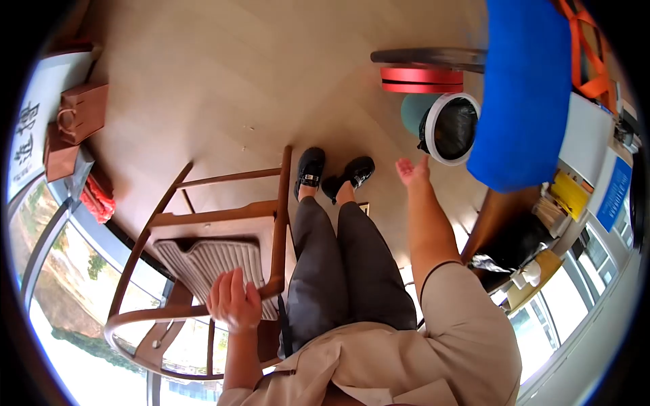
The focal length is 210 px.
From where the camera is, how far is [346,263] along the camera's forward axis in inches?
25.70

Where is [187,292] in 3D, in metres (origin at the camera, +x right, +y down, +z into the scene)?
(-0.563, 0.363, 0.631)

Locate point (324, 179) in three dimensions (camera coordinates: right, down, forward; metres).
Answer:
(-0.023, -0.107, 1.074)

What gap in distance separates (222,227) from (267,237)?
129 millimetres

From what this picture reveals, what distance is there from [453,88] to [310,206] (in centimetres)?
69.3

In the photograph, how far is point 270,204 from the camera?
544 mm

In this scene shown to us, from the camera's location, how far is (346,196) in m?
0.93

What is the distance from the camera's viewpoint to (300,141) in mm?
933

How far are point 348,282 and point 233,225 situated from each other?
37.2 centimetres

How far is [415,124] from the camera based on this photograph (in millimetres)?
887

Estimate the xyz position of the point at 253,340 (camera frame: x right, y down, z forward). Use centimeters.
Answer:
(-15.2, 28.4, 33.3)

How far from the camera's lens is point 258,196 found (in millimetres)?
1043

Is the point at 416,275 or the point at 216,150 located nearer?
the point at 416,275

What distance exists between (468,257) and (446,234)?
0.202 feet

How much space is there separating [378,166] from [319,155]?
38.9 cm

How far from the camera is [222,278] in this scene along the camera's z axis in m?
0.31

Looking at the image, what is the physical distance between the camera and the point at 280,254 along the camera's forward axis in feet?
1.38

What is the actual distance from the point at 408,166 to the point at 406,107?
1.336 ft

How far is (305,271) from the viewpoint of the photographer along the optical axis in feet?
1.80
